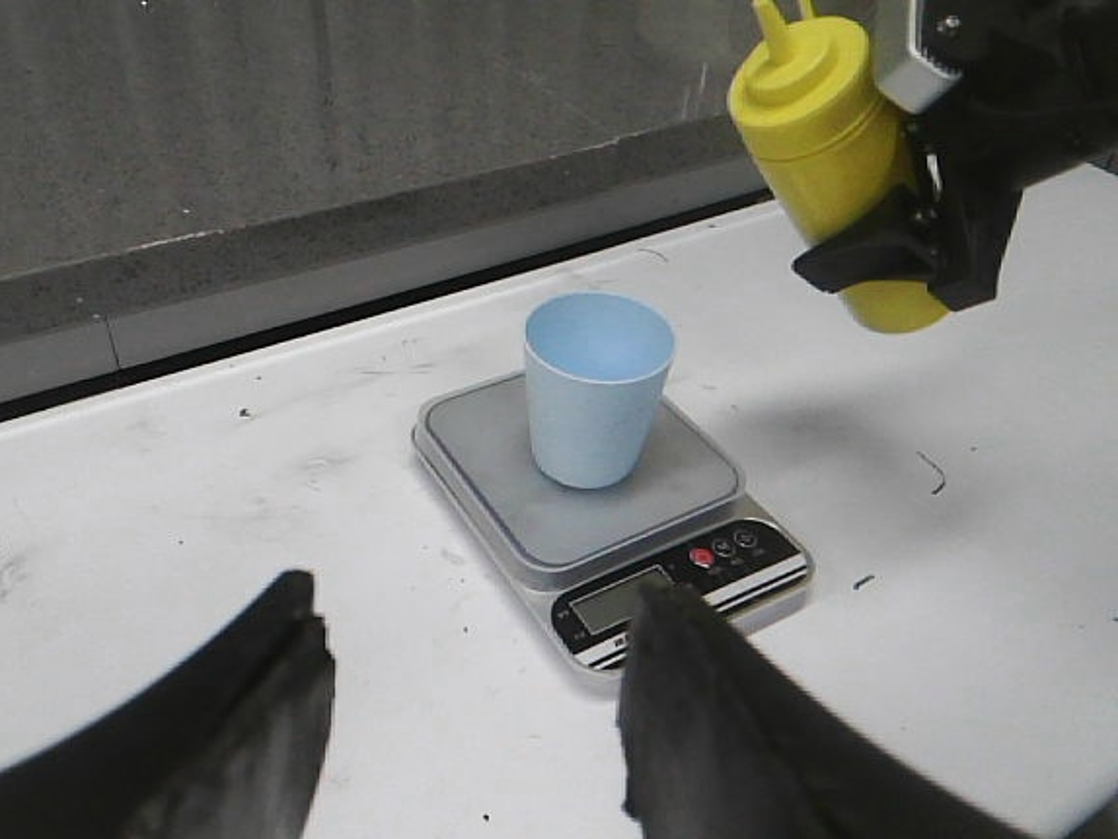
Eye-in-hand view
Rejecting the object shown higher in the frame, which of the cup or the bottle at [820, 135] would be chosen?
a: the cup
b: the bottle
Answer:
a
Does moving the cup a short way to the right in the image take it farther from the bottle at [820, 135]?
a: yes
b: no
Answer:
b
If a person has spotted the bottle at [820, 135], is looking rightward in the picture the right advice for finding the cup?
a: yes
b: no
Answer:
b
